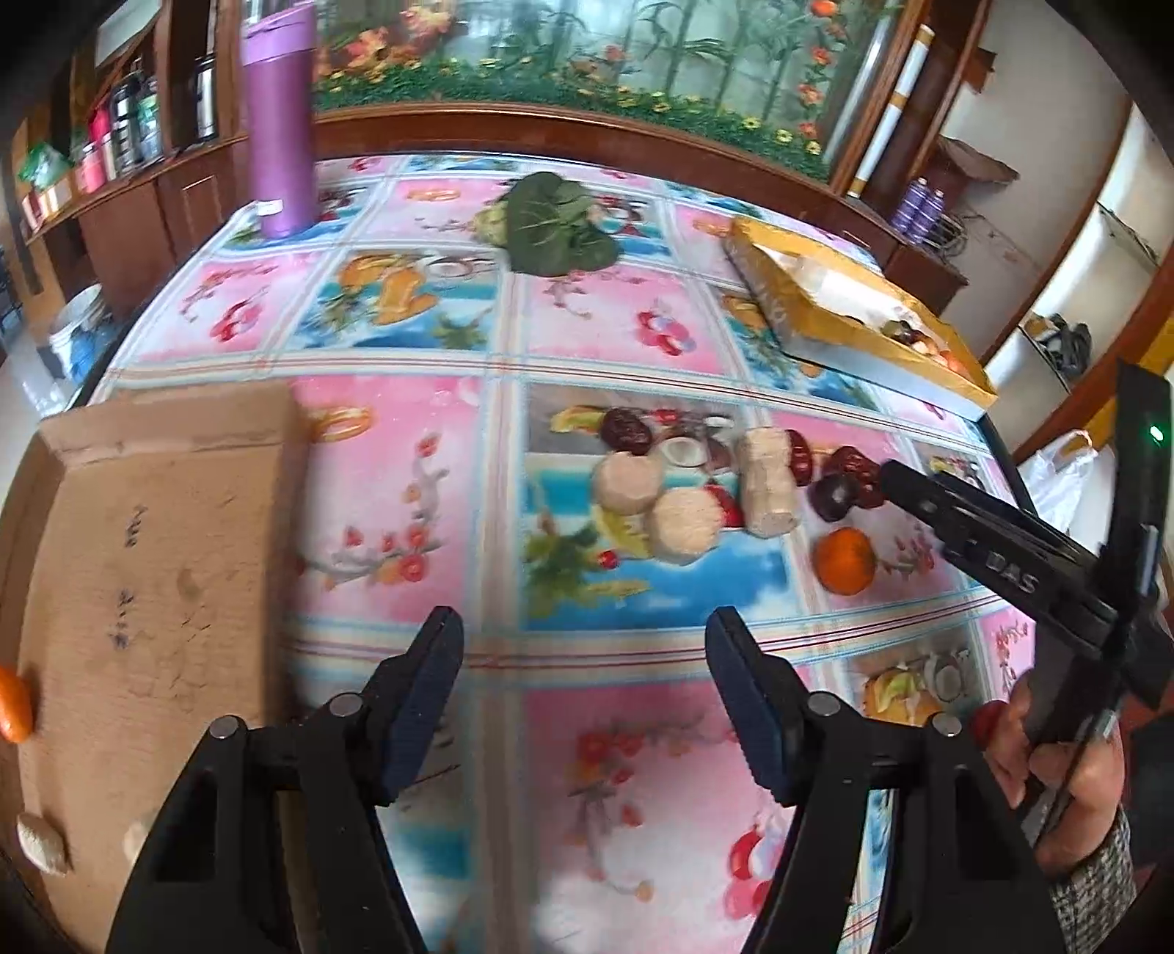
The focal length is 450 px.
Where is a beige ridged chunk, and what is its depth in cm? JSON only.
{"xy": [687, 521], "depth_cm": 17.7}
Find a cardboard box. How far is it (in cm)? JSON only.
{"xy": [813, 329], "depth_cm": 27.4}
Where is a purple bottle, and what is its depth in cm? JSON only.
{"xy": [910, 203], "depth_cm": 92.7}
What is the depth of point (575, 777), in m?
0.135
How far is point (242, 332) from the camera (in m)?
0.215
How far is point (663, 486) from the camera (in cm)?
21.2
